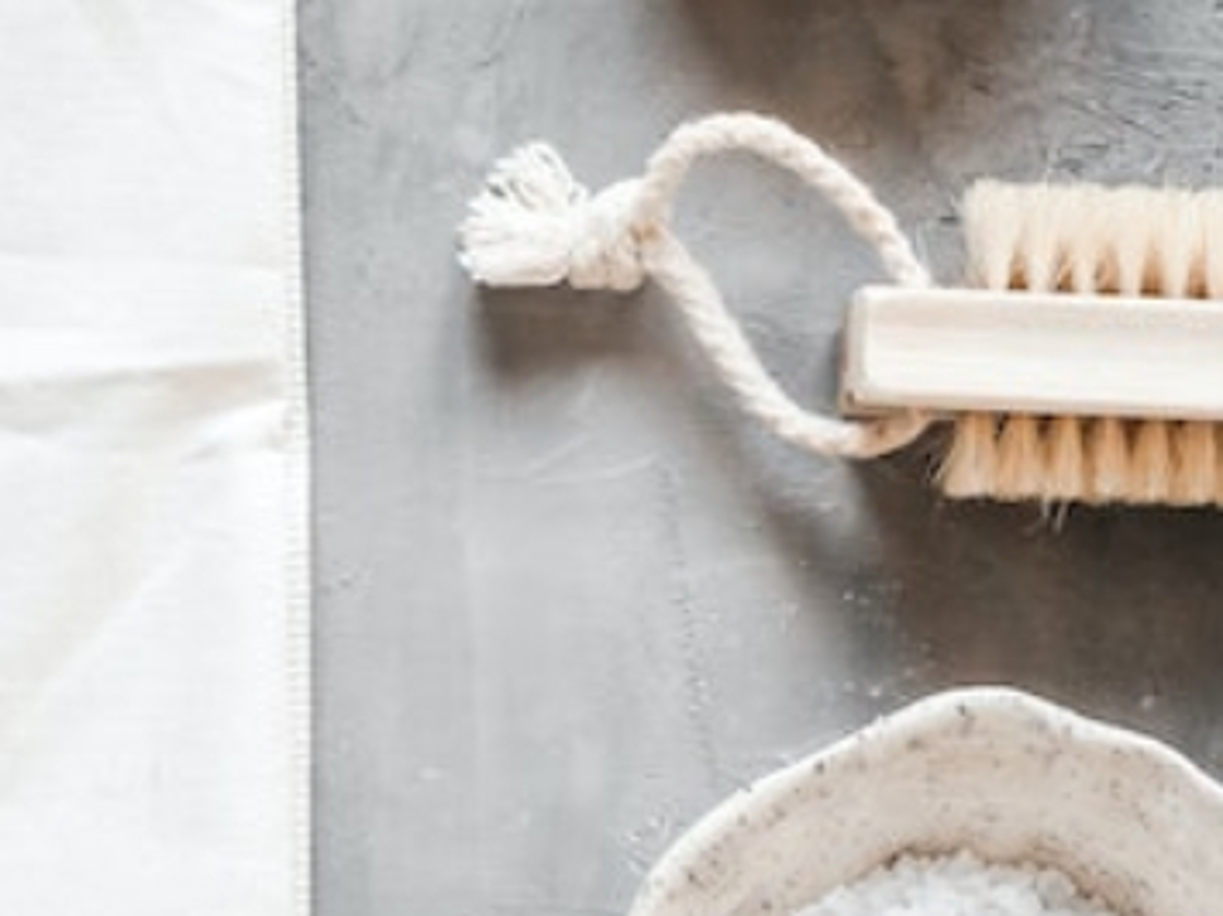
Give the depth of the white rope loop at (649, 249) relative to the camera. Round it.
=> Somewhere near 65 centimeters.
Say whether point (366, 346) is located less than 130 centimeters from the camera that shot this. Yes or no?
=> yes
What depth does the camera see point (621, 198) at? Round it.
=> The depth is 64 centimeters.
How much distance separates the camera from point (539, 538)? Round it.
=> Estimated at 65 centimeters.
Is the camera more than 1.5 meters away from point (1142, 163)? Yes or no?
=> no
